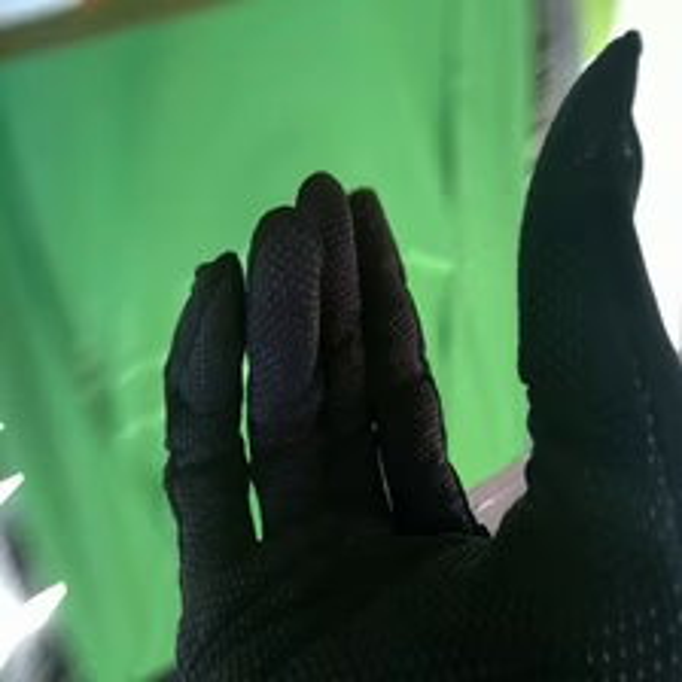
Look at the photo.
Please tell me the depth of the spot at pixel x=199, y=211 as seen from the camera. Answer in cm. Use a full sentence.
Seen from the camera, the spot at pixel x=199, y=211 lies at a depth of 112.0 cm.

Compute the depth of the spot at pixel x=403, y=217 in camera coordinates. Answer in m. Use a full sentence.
From where the picture was taken, the spot at pixel x=403, y=217 is about 1.233 m away.

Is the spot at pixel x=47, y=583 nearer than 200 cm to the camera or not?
Yes

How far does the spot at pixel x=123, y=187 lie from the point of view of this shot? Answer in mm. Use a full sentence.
The spot at pixel x=123, y=187 has a depth from the camera of 1049 mm.

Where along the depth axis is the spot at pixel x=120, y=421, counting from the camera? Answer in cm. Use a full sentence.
Along the camera's viewing axis, the spot at pixel x=120, y=421 is 116.3 cm out.

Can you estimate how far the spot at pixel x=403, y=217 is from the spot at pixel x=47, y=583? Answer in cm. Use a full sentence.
The actual distance between the spot at pixel x=47, y=583 and the spot at pixel x=403, y=217 is close to 138.4 cm.

